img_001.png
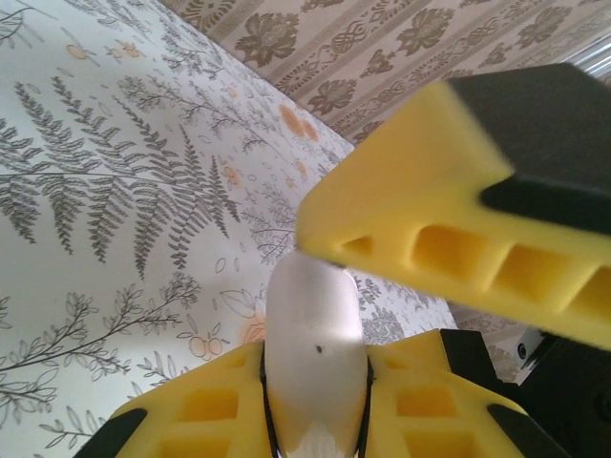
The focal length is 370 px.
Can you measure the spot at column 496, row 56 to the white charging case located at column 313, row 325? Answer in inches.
Roughly 23.7in.

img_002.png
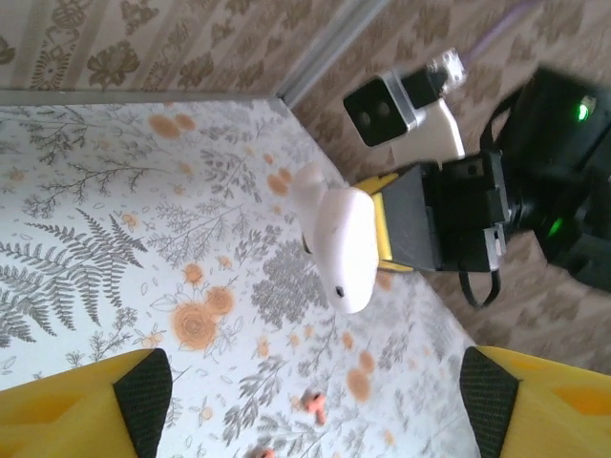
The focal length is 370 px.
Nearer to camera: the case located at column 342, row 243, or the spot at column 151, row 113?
The case located at column 342, row 243 is closer to the camera.

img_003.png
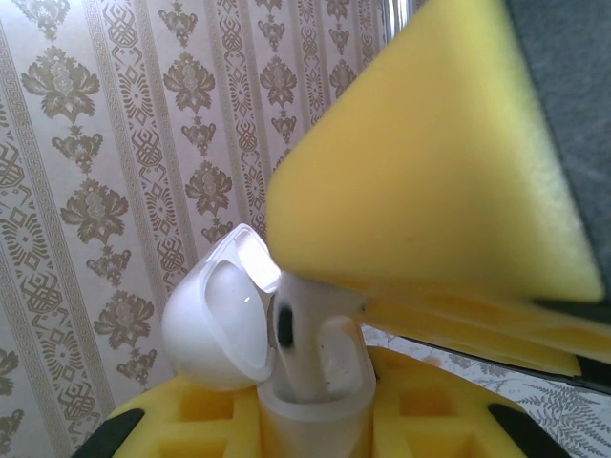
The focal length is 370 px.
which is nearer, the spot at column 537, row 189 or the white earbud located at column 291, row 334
The spot at column 537, row 189 is closer to the camera.

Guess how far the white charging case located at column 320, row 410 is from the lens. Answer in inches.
Maybe 2.4in.

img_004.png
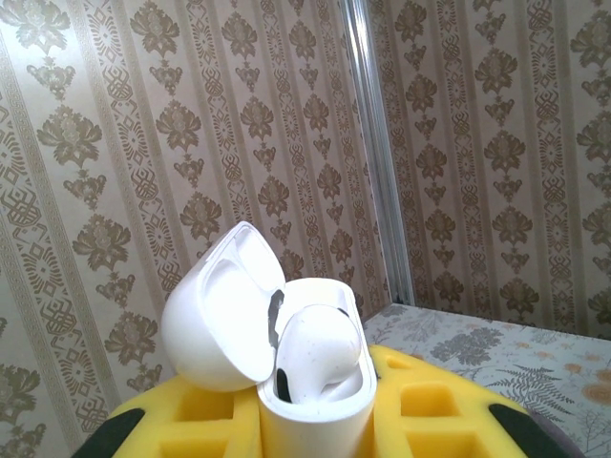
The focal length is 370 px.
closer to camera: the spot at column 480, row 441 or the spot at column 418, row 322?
I'd say the spot at column 480, row 441.

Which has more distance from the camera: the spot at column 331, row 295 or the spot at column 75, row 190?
The farther one is the spot at column 75, row 190.

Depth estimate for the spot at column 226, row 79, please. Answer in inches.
It's roughly 23.3in from the lens.

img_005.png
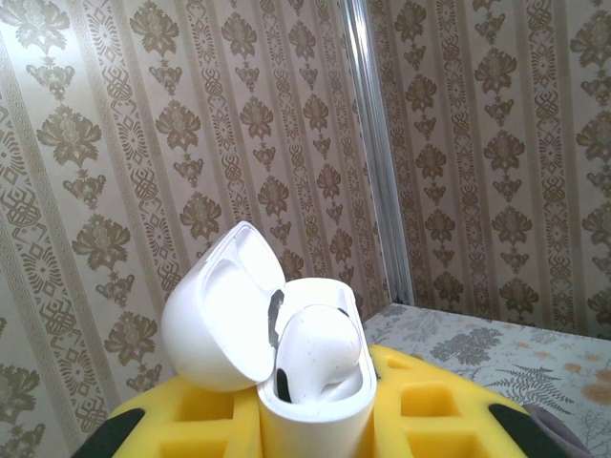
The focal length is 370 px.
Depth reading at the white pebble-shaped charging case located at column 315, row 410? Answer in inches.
That's 2.3in.

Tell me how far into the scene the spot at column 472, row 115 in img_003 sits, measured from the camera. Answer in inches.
Estimated at 1.3in.

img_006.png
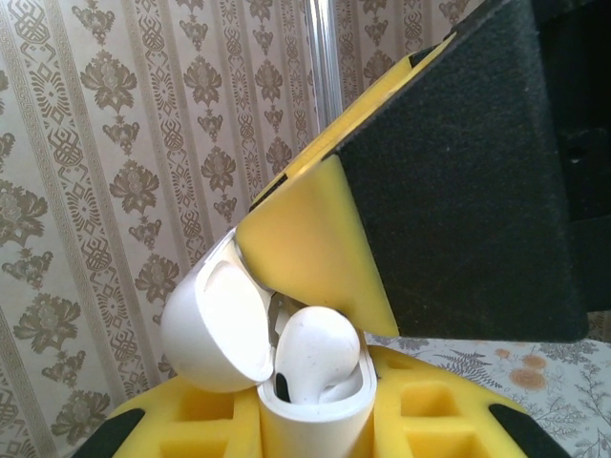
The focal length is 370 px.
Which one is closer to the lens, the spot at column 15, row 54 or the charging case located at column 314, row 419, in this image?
The charging case located at column 314, row 419.

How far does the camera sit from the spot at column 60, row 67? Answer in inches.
Somewhere near 16.7in.

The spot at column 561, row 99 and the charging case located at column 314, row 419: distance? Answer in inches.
Estimated: 2.5in.

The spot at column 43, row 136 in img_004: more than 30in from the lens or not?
nope

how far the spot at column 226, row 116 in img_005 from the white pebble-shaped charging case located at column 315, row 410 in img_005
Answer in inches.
The distance is about 23.1in.

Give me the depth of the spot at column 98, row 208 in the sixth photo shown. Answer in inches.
About 18.6in from the camera.

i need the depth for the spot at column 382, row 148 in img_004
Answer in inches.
Its depth is about 31.7in.

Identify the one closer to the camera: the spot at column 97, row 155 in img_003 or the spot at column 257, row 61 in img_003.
Closer: the spot at column 97, row 155 in img_003

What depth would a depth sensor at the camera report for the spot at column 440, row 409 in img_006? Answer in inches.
Roughly 2.7in from the viewpoint.

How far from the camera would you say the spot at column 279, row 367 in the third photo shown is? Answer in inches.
Estimated at 2.6in.

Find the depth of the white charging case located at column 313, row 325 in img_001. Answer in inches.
The camera is 2.9in from the white charging case located at column 313, row 325 in img_001.

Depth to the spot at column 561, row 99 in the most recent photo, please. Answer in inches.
The depth is 2.3in.

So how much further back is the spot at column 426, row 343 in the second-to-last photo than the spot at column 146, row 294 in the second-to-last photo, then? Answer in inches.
About 4.8in.

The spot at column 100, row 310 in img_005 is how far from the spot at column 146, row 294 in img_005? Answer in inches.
Looks like 2.3in.

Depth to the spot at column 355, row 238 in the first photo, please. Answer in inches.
About 2.4in.

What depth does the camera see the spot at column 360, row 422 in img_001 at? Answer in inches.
Around 2.8in.

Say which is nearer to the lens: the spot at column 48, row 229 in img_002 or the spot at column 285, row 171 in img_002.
The spot at column 48, row 229 in img_002 is nearer.

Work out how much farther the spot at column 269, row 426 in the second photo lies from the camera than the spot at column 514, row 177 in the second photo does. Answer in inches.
Just about 3.2in.

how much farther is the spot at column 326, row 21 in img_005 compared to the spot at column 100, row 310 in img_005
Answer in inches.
Close to 10.4in.

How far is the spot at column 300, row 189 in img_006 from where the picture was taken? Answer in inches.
About 2.5in from the camera.

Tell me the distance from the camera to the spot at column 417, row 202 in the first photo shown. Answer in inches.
Close to 2.1in.

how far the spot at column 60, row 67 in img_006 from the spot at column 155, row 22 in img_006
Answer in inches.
It comes to 5.7in.

